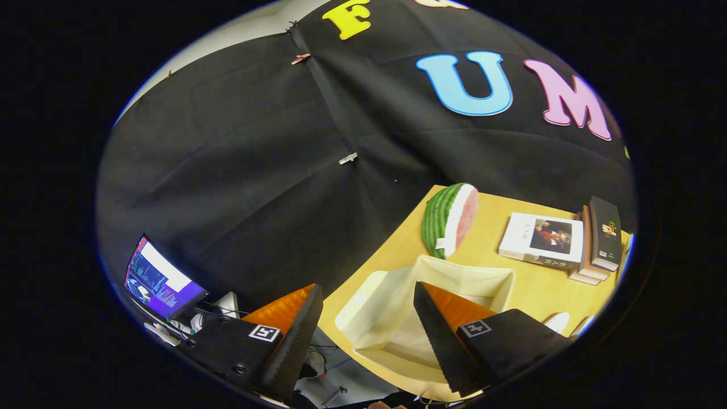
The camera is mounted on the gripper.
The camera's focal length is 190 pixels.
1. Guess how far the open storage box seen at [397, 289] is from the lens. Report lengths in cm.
34.5 cm
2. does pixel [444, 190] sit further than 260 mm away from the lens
yes
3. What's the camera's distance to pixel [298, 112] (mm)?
712 mm
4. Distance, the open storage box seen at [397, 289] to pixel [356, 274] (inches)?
11.0 in
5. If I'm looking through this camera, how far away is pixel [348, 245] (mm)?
1081 mm
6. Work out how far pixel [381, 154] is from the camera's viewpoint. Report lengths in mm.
940 mm
